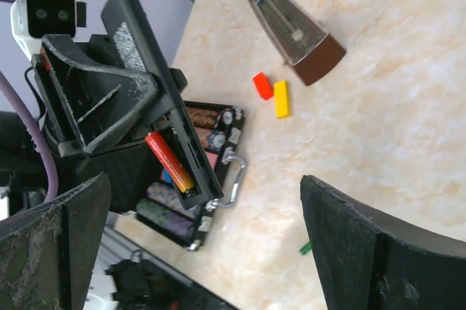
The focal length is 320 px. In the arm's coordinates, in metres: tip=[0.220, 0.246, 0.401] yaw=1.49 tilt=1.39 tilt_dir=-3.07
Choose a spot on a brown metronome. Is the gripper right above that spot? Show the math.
Brown metronome: pixel (308, 46)
Where the gripper would land: (391, 255)
Gap right in the picture ≈ -0.034 m
Gap up in the picture ≈ 0.325 m
Picture right, in the arm's axes = (cos(yaw), sin(yaw)) = (cos(1.49), sin(1.49)) = (0.081, 0.997)
Picture up, in the arm's axes = (-sin(yaw), cos(yaw)) = (-0.997, 0.081)
Move = gap right * picture right + gap up * picture up = -0.034 * (0.081, 0.997) + 0.325 * (-0.997, 0.081) = (-0.327, -0.008) m
Target = tip + move = (0.220, 0.246) + (-0.327, -0.008) = (-0.107, 0.238) m
Distance to move = sqrt((-0.327)^2 + (-0.008)^2) = 0.327 m
Lined up (within 0.02 m)? 0.327 >= 0.02, so no
